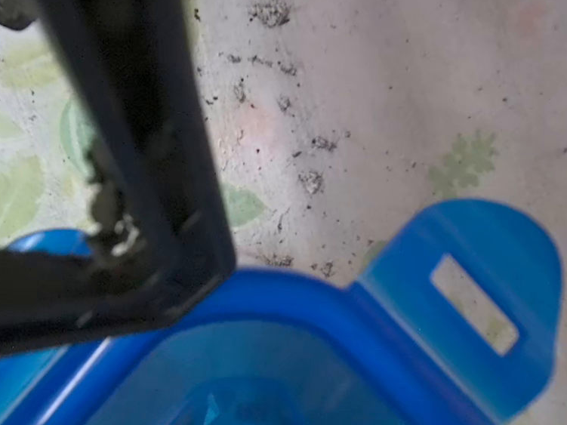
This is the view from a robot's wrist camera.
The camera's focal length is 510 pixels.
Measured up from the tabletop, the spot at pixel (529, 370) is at 14 cm.
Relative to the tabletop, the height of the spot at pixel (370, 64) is 0 cm.
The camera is 23 cm above the tabletop.
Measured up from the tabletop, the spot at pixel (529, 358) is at 14 cm.
